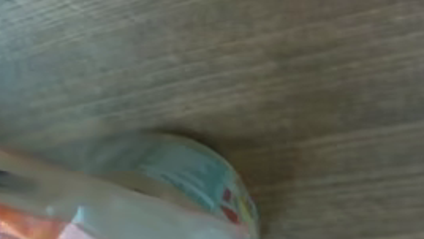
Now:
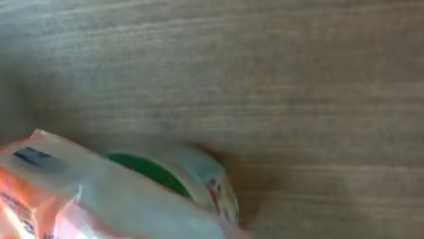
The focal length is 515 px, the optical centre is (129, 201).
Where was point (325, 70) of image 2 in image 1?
[320, 0]
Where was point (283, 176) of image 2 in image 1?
[289, 159]
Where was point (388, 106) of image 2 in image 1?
[421, 34]
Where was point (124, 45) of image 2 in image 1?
[30, 23]
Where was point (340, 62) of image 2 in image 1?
out of view
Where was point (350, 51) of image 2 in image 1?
out of view
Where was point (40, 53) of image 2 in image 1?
out of view
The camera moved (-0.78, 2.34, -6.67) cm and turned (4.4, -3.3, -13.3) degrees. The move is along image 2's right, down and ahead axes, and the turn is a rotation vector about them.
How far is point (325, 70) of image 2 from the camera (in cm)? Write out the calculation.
Same point in image 1: (320, 0)
Lens distortion: small
With the camera's turn undone = (320, 0) rotated by (-4.4, 3.3, 13.3) degrees = (386, 92)
Disparity in x = 386 − 325 = 61 px
Pixels from centre = 386 − 129 = 257 px
Depth = (focal length × move right − pixels from centre × move ahead) / disparity = (515 × (-0.78) − 257 × (-6.67)) / 61 = (-401.7 − (-1714.19)) / 61 = 1312.49 / 61 = 21.5 cm
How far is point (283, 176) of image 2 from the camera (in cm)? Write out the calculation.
Same point in image 1: (289, 159)
Lens distortion: small
With the camera's turn undone = (289, 159) rotated by (-4.4, 3.3, 13.3) degrees = (323, 240)
Disparity in y = 240 − 176 = 64 px
Pixels from centre = 240 − 201 = 39 px
Depth = (focal length × move down − pixels from centre × move ahead) / disparity = (515 × 2.34 − 39 × (-6.67)) / 64 = (1205.1 − (-260.13)) / 64 = 1465.23 / 64 = 22.9 cm
